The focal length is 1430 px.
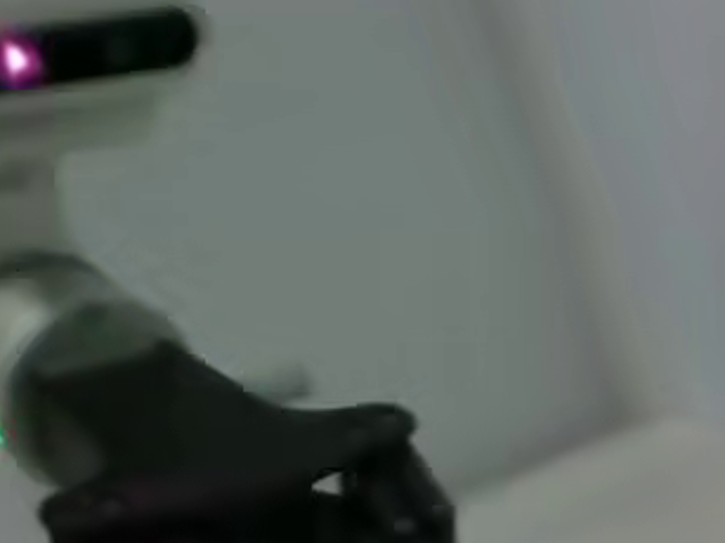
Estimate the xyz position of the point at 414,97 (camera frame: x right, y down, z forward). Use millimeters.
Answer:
(31, -104, 878)

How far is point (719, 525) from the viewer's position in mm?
791

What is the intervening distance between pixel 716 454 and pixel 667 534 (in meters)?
0.123

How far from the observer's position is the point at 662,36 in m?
0.831

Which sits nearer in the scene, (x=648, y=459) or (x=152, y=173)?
(x=152, y=173)

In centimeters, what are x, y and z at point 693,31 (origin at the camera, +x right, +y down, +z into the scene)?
(17.6, -12.8, 80.5)

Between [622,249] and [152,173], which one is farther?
[622,249]

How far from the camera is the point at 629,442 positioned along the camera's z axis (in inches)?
37.99

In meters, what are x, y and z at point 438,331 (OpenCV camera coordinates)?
(0.047, 0.038, 0.906)

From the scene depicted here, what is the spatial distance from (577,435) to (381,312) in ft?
0.558

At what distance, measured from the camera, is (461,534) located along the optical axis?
2.898 ft

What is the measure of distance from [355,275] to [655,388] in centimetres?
23.5

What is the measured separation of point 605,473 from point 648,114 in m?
0.228

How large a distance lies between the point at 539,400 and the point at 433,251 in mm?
127

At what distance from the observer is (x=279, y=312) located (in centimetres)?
85.2

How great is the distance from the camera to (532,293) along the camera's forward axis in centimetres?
93.7

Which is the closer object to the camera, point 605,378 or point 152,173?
point 152,173

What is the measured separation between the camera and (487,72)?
902mm

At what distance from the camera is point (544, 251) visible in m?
0.940

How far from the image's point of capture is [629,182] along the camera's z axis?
91.5 cm

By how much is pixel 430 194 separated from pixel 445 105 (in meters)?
0.055
